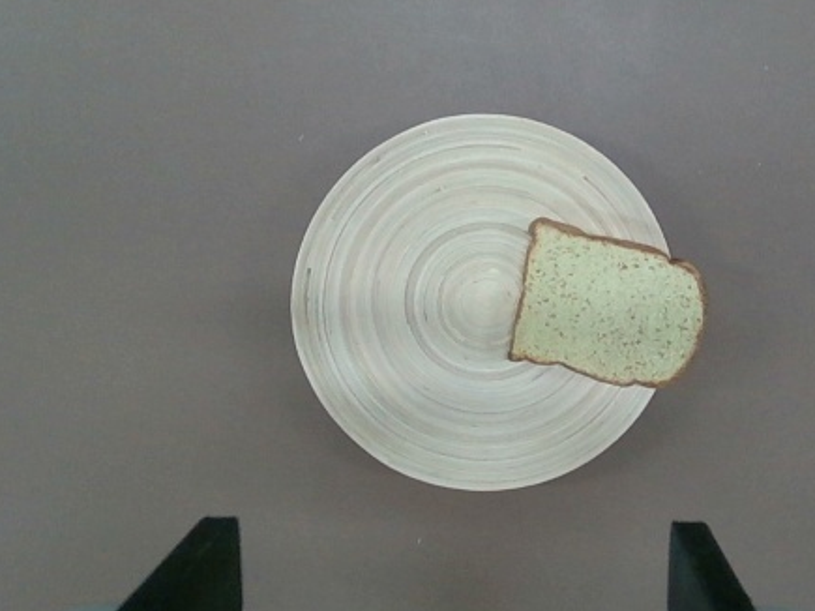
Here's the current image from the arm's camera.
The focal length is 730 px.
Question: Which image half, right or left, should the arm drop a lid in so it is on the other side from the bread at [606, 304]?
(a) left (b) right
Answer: a

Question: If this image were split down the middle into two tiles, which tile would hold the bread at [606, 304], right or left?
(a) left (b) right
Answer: b

